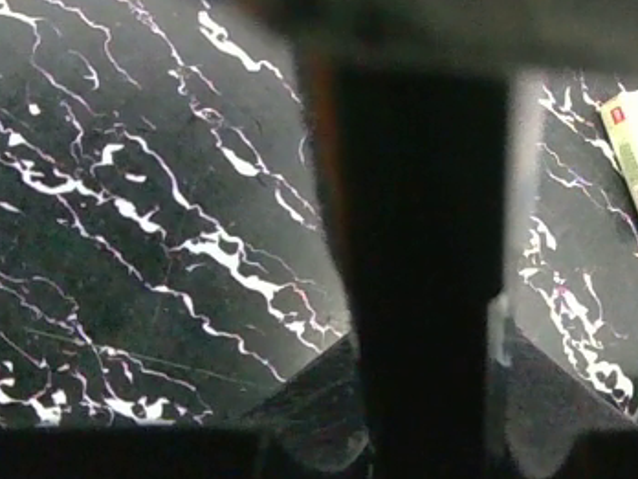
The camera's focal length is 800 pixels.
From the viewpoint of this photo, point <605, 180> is 622 mm away.
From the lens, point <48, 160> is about 481 mm away.
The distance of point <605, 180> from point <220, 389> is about 347 mm.
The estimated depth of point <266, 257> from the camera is 512 mm.
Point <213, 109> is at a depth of 522 mm.
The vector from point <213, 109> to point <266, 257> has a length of 102 mm.
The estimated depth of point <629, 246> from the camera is 616 mm.
